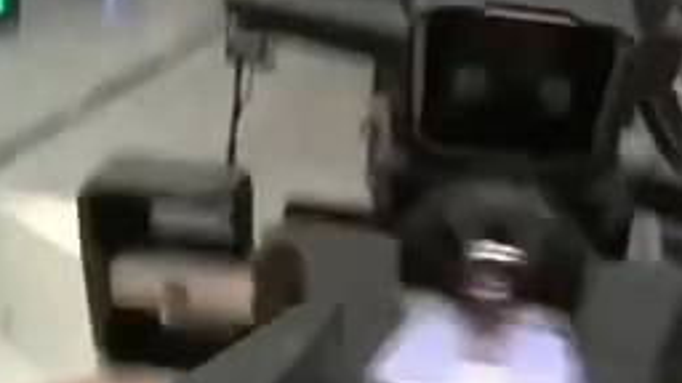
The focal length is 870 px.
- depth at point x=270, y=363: 8.7 cm
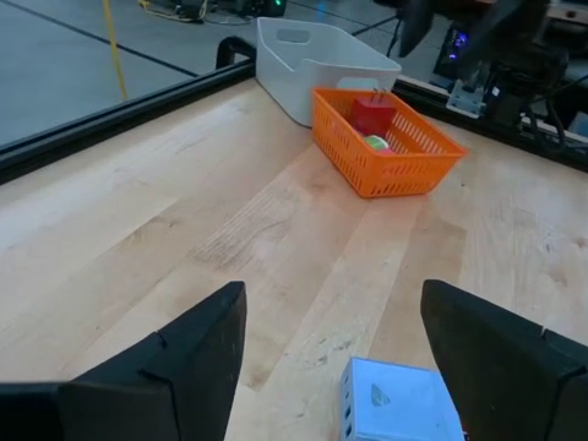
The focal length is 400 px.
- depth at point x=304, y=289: 28.1 cm
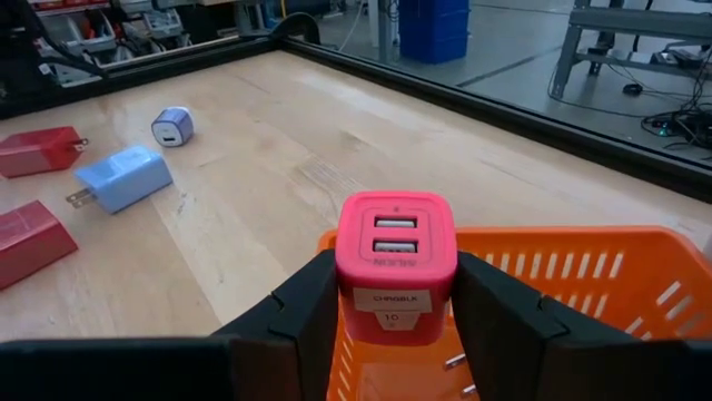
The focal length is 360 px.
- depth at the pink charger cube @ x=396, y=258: 9.7 cm
